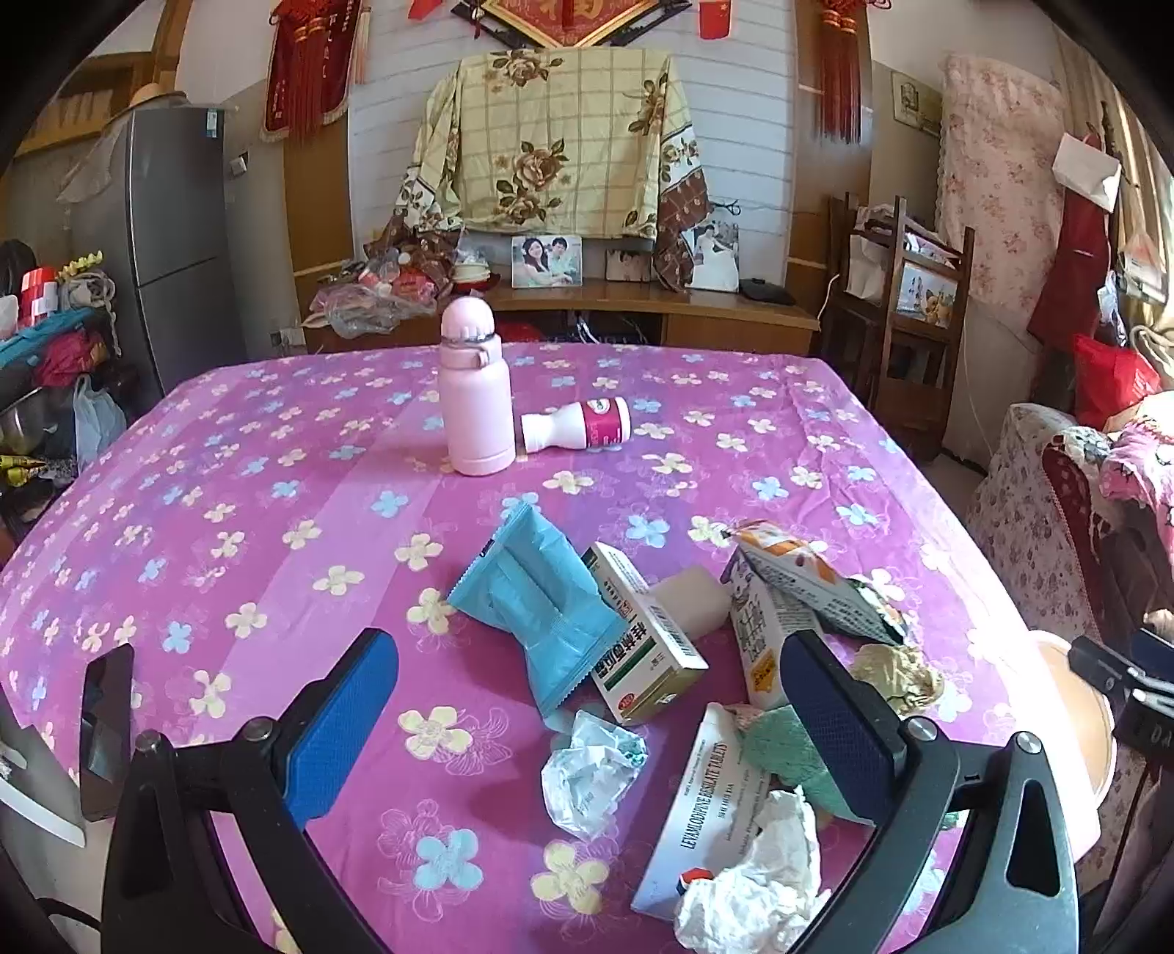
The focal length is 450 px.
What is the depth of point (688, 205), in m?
1.214
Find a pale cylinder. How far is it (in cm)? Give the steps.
Position in the image: (690, 595)
Edges: (676, 573), (714, 630)
Apparent size = √((714 - 676)² + (630 - 573)²) = 69 px
Actual size ≈ 4.4 cm
Depth = focal length × actual size / apparent size = 450 × 4.4 / 69 = 28.7 cm
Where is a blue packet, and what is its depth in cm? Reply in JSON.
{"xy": [544, 602], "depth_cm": 24.9}
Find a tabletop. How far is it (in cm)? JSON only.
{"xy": [221, 478], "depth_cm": 43.3}
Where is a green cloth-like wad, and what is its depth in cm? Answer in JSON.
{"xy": [778, 749], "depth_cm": 17.3}
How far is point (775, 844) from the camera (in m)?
0.140
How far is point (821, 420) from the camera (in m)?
0.554
